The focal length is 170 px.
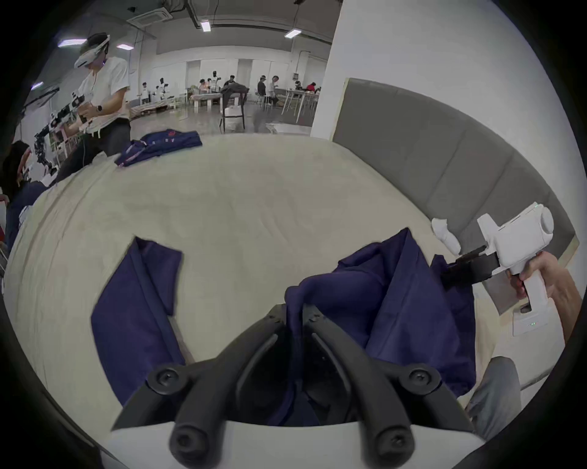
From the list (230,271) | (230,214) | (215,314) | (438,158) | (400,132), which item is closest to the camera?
(215,314)

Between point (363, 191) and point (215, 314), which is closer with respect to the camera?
point (215, 314)

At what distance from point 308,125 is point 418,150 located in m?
3.694

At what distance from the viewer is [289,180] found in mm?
450

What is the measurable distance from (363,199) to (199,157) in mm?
524

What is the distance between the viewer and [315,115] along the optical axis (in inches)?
45.03

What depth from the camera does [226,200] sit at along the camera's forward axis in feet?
1.147

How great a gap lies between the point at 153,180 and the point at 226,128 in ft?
8.477

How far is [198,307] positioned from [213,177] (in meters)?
0.332

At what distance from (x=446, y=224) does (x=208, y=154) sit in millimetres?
800

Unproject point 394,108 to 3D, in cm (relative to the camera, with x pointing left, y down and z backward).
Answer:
(-38.1, -48.0, -47.1)

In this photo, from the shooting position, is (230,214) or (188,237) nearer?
(188,237)

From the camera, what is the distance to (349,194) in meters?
0.463

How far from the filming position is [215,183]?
385 millimetres

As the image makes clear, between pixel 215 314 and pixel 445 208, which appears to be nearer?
pixel 215 314

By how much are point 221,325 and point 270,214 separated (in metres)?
0.224

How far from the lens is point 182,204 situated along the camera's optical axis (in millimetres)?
317

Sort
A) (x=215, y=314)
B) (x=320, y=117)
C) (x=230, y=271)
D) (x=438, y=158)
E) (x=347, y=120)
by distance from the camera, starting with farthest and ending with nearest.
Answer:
(x=320, y=117) > (x=347, y=120) > (x=438, y=158) > (x=230, y=271) > (x=215, y=314)

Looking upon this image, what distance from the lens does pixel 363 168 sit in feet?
2.129

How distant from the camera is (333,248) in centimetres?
31.2

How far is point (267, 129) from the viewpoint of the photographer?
2627 mm

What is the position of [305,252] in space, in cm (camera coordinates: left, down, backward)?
(-2.0, 3.0, -29.4)

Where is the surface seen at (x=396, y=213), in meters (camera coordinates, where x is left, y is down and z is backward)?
(-0.297, -0.062, -0.448)
